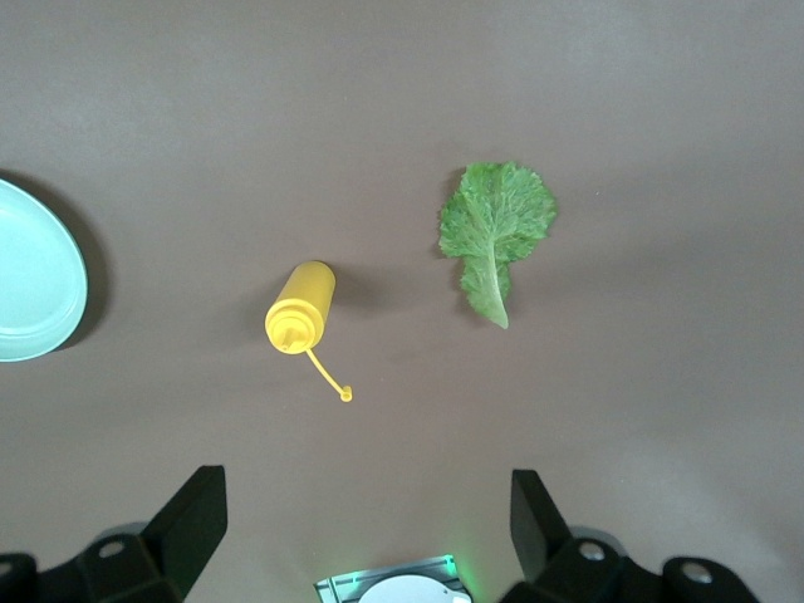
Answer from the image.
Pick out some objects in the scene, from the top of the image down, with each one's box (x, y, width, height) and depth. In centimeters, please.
green lettuce leaf: [440, 162, 117, 166]; 49.5 cm
turquoise plate: [0, 180, 87, 182]; 50.0 cm
yellow squeeze bottle: [265, 261, 87, 141]; 38.4 cm

